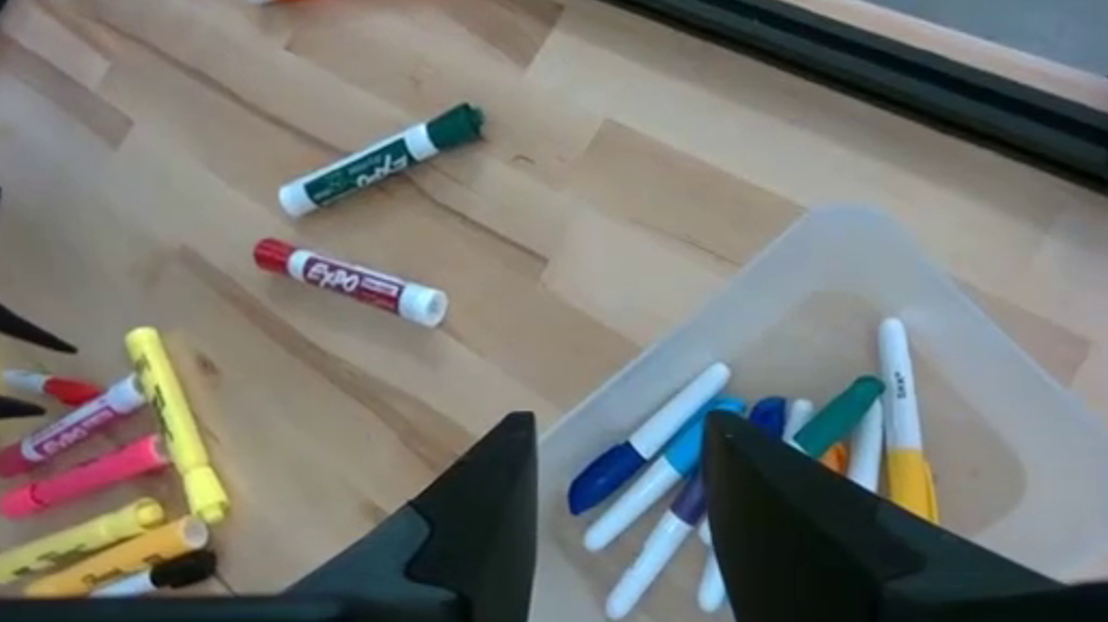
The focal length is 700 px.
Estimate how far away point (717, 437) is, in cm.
9.7
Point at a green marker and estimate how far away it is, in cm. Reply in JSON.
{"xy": [315, 192], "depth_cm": 37.2}
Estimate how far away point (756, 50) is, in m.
0.32
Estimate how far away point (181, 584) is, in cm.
36.3
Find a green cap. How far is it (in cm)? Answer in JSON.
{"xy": [452, 130], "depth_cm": 35.2}
